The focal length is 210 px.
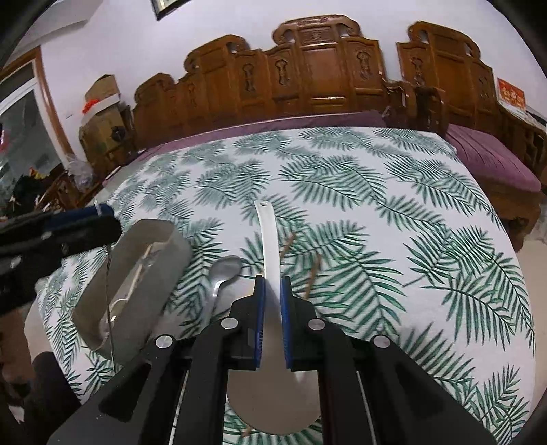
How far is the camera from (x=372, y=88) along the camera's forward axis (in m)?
0.86

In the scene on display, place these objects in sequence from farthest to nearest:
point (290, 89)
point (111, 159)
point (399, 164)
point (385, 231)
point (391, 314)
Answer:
1. point (111, 159)
2. point (290, 89)
3. point (399, 164)
4. point (385, 231)
5. point (391, 314)

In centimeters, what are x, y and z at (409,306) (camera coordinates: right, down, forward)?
(13.7, 7.5, 16.9)

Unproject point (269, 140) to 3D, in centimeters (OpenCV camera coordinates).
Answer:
(-0.7, -25.3, 55.5)

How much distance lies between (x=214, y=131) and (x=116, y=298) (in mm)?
1266

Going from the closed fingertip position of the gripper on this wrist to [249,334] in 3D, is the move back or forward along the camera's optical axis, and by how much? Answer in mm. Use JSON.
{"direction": "back", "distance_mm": 54}

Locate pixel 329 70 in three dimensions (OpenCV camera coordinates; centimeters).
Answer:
(31.8, -89.9, 89.9)

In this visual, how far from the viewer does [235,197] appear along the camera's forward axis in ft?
1.24

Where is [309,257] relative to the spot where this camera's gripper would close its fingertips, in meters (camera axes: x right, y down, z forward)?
(0.042, -0.005, 0.115)

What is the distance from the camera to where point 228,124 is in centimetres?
128.3

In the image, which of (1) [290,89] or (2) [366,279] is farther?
(1) [290,89]

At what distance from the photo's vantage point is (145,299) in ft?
0.68

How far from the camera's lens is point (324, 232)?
0.873 ft

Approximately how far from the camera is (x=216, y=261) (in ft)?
0.88

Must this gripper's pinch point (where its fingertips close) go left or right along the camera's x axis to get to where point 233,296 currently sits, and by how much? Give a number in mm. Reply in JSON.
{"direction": "left", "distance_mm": 45}

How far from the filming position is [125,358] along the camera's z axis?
6.69 inches

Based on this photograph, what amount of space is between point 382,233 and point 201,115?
1.51 meters

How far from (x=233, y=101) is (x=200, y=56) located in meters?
0.47

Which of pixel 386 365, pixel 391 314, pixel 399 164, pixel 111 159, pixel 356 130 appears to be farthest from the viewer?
pixel 111 159

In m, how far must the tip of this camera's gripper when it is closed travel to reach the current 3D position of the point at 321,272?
0.11

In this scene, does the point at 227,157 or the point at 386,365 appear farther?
the point at 227,157

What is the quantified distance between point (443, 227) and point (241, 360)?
295mm

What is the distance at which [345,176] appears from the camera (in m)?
0.35

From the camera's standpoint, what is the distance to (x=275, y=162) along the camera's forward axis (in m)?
0.44

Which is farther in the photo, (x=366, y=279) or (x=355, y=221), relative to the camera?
(x=355, y=221)

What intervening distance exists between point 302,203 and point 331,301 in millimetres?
165

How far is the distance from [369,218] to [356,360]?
0.775 ft
